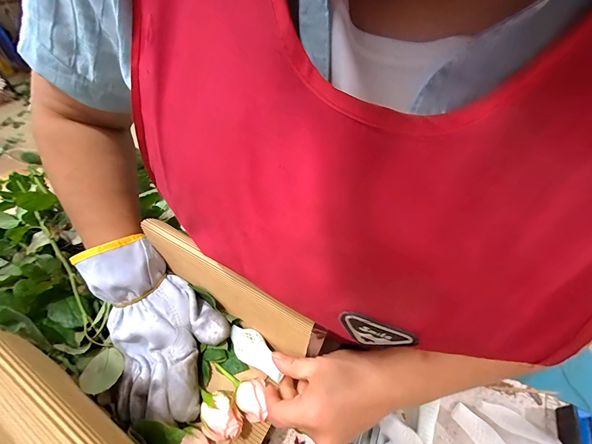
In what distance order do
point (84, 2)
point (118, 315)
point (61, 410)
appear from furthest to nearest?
point (118, 315) → point (61, 410) → point (84, 2)

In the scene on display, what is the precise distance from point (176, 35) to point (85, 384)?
33.4cm

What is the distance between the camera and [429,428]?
1.056 feet

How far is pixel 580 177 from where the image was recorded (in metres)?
0.111

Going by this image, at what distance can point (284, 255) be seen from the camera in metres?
0.158

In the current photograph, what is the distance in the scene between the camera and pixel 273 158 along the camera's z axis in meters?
0.137

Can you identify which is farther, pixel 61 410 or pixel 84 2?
pixel 61 410

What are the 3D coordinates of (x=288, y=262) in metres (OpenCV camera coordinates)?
(-0.005, 0.024, 0.160)

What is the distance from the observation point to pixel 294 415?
0.725 feet

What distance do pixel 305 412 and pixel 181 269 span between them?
0.193m

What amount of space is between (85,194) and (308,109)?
0.262 m

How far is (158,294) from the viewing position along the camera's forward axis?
31.1 cm

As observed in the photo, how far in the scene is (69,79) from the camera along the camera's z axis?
0.227 m

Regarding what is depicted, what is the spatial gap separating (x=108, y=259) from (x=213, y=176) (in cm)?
20.3

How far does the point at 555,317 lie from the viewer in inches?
5.32

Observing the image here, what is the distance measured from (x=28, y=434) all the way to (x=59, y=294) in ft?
0.577

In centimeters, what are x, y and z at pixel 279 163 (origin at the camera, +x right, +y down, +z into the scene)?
(-0.9, -3.0, 13.6)

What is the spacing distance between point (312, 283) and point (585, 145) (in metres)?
0.135

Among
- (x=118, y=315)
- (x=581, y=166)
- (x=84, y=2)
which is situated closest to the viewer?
(x=581, y=166)

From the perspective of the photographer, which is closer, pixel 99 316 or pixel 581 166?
pixel 581 166

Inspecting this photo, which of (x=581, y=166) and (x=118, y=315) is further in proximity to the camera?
(x=118, y=315)

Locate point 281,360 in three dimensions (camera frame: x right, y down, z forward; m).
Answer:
(-0.014, 0.141, 0.272)

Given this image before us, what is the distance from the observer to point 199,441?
244 mm
